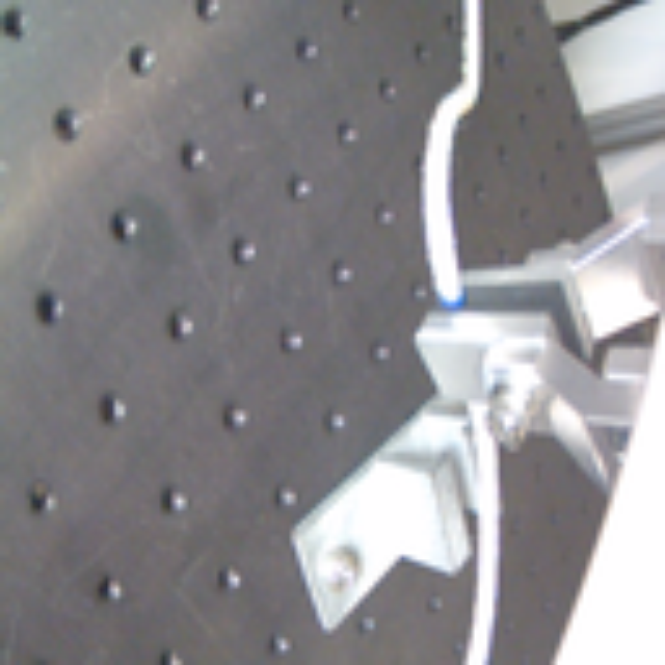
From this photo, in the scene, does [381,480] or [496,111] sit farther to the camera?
[496,111]

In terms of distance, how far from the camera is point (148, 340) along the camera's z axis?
5.35 inches

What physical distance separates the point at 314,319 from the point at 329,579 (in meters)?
0.060

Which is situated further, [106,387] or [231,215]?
[231,215]

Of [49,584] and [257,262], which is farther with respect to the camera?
[257,262]

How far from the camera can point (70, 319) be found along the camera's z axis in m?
0.124

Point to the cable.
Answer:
[444, 184]

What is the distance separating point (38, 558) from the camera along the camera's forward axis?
11.8 cm

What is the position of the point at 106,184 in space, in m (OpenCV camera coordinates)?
(-0.056, -0.029, 0.129)

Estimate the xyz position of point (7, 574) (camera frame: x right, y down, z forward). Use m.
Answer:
(-0.077, 0.042, 0.113)

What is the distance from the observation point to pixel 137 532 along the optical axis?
133 mm

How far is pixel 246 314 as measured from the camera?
6.02 inches

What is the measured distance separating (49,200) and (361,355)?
0.100 meters

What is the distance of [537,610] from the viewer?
0.243m

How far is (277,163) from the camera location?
0.523ft

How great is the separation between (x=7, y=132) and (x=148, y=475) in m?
0.073

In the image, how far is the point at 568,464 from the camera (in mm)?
258
